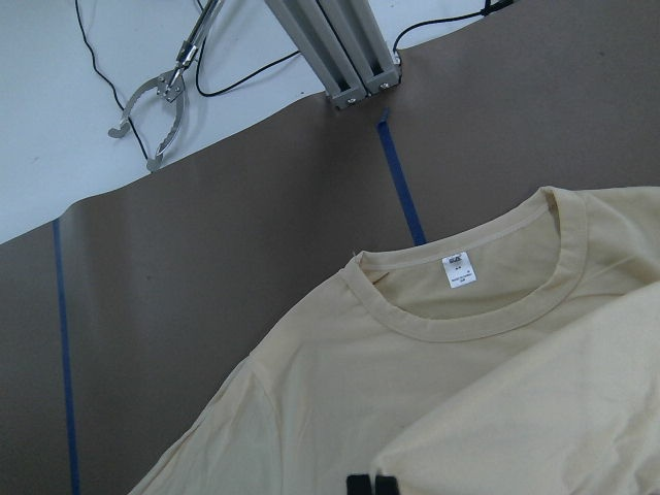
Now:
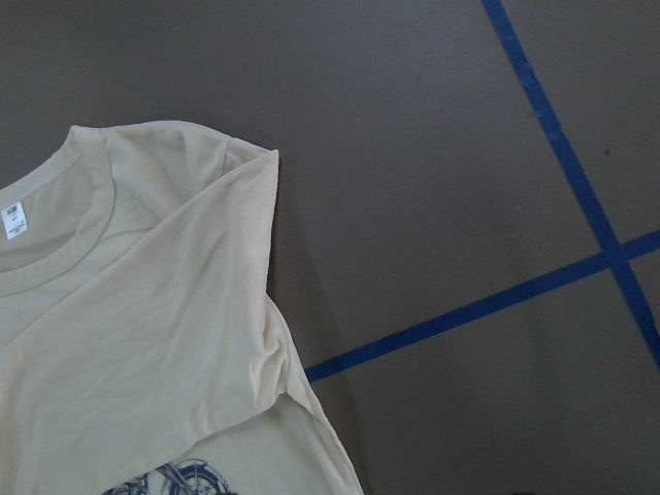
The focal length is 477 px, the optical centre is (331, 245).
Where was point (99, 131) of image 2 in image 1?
[575, 193]
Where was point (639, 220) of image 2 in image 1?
out of view
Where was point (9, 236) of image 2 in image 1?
[453, 285]
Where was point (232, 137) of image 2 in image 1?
out of view
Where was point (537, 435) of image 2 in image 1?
out of view
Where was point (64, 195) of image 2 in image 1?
[522, 251]
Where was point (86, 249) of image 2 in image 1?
[549, 306]
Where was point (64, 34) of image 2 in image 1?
[520, 101]
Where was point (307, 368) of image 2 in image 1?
out of view
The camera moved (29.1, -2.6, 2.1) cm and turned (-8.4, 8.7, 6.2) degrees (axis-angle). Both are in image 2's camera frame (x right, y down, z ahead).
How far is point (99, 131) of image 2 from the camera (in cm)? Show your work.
In image 1: (575, 193)
Lens distortion: small
Without the rotation = (575, 193) rotated by (8.4, -8.7, -6.2) degrees = (485, 104)
Parallax in x = 485 - 99 = 386 px
Pixels from centre = 485 - 331 = 154 px
Depth = (focal length × move right - pixels from centre × move ahead) / parallax = (477 × 29.1 - 154 × 2.1) / 386 = (13880.7 - 323.4) / 386 = 13557.3 / 386 = 35.1 cm
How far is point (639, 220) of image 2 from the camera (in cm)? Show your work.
In image 1: out of view, so can't triangulate
Depth by eye ≈ 27.1 cm
